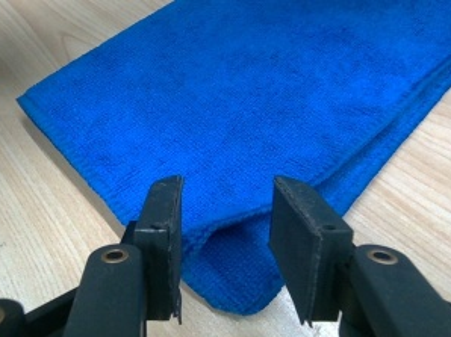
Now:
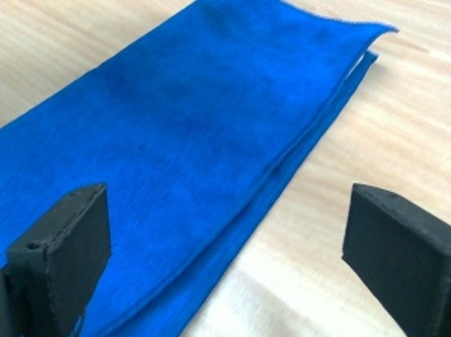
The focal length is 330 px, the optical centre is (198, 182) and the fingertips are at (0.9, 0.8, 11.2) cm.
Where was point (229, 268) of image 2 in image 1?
[370, 182]
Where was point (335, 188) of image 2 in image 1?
out of view
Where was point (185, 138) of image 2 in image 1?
[320, 50]
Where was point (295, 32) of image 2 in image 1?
out of view
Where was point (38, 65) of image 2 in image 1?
out of view
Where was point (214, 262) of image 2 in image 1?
[355, 175]
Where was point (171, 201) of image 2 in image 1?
[308, 112]
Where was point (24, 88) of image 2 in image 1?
out of view
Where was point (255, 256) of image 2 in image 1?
[398, 173]
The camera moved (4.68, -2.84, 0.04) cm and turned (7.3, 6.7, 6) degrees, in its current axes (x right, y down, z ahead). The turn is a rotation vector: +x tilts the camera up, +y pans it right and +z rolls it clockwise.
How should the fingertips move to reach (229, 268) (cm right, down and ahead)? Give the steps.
In image 1: (370, 182)
Lens distortion: small
With the camera's turn undone = (370, 182) rotated by (-7.3, -6.7, -6) degrees = (325, 208)
Disparity in x = 325 − 229 = 96 px
Pixels from centre = 325 − 198 = 127 px
Depth = (focal length × move right − pixels from centre × move ahead) / disparity = (330 × 4.68 − 127 × 0.04) / 96 = (1544.4 − 5.08) / 96 = 1539.32 / 96 = 16.0 cm
Right of the camera = (x − centre x) × depth / focal length = (229 − 198) × 16.0 / 330 = 1.5 cm
Down from the camera = (y − centre y) × depth / focal length = (268 − 182) × 16.0 / 330 = 4.2 cm
Offset = (right, down, depth) − fingertips = (1.5, 4.2, 16.0) − (0.9, 0.8, 11.2) = (0.6, 3.4, 4.8) cm
If I closed now, would that point be between the fingertips? no
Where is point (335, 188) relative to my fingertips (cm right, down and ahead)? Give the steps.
In image 1: out of view, so can't triangulate
Depth by eye ≈ 18.2 cm
Right of the camera = (x − centre x) × depth / focal length = (335 − 198) × 18.2 / 330 = 7.6 cm
Down from the camera = (y − centre y) × depth / focal length = (188 − 182) × 18.2 / 330 = 0.3 cm
Offset = (right, down, depth) − fingertips = (7.6, 0.3, 18.2) − (0.9, 0.8, 11.2) = (6.7, -0.5, 7.0) cm
If I closed now, would that point be between the fingertips? no
